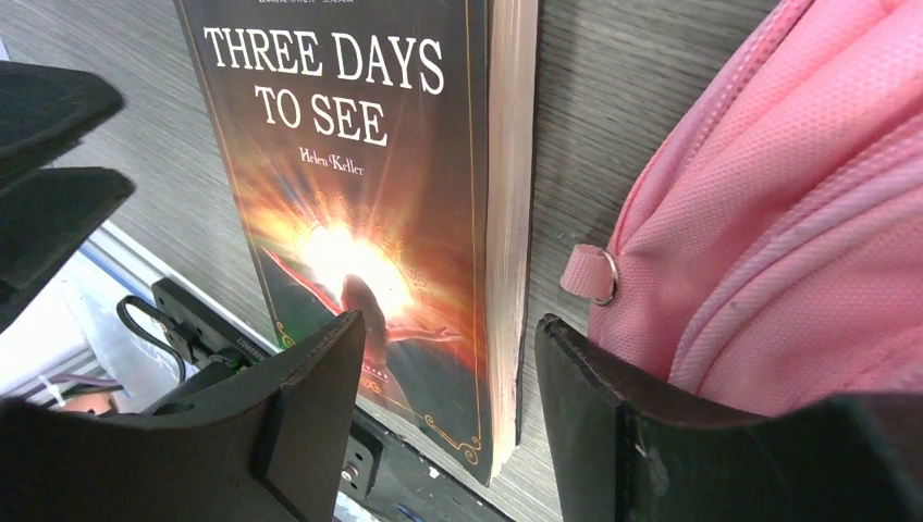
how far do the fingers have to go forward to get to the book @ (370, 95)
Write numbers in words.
Two inches
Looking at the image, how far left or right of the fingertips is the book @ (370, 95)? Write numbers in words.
Left: one inch
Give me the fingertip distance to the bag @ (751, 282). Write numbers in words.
Three inches
